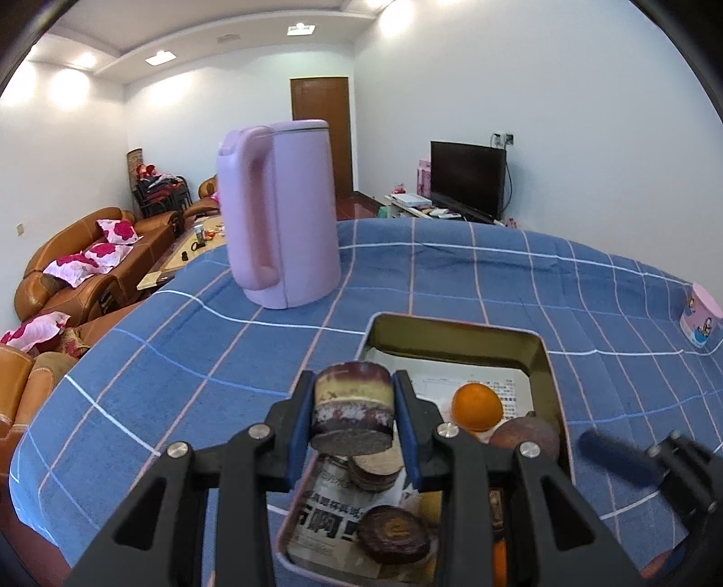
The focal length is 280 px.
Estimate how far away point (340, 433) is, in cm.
9.0
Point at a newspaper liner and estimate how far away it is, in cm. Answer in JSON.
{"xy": [334, 510], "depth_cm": 13.4}
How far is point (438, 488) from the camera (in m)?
0.067
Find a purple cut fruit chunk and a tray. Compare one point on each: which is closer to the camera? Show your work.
Purple cut fruit chunk: at (353, 415), depth ≈ 9.1 cm
Tray: at (457, 327), depth ≈ 22.0 cm
Depths: 9.1 < 22.0
Closer: purple cut fruit chunk
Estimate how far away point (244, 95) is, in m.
2.847
